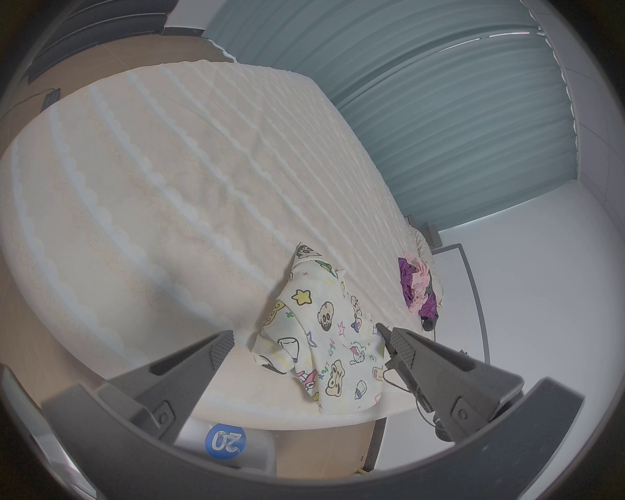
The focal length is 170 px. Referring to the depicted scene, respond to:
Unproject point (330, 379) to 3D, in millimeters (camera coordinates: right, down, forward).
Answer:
(24, 161, 178)

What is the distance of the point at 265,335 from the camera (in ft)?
0.585

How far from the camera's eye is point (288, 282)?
0.222 meters

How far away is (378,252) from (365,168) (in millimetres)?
546

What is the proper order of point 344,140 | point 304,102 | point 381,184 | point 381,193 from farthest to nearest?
point 381,184
point 381,193
point 344,140
point 304,102

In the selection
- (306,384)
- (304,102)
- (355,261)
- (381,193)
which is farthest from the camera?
(381,193)

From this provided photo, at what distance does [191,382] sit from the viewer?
49 millimetres

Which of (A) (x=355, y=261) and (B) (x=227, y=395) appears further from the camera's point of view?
(A) (x=355, y=261)

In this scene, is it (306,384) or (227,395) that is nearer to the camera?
(227,395)

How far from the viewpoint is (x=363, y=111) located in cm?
112.7

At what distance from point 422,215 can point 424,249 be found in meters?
0.624

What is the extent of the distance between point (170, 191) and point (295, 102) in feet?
1.928

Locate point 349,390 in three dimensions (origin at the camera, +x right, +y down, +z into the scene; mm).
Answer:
(54, 198, 192)

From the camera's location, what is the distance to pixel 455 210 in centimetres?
152.0

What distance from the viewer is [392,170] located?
4.719 ft

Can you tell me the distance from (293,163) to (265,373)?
39.4 cm

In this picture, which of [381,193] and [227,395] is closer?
[227,395]

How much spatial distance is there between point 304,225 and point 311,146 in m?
0.293

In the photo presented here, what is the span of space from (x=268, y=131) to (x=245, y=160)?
13.3cm

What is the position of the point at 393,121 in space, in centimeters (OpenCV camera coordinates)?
(68.7, -108.1, 111.6)

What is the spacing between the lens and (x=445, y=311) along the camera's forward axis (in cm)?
118.8

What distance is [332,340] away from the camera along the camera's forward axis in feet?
0.674

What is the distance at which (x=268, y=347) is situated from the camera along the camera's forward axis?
0.167 metres
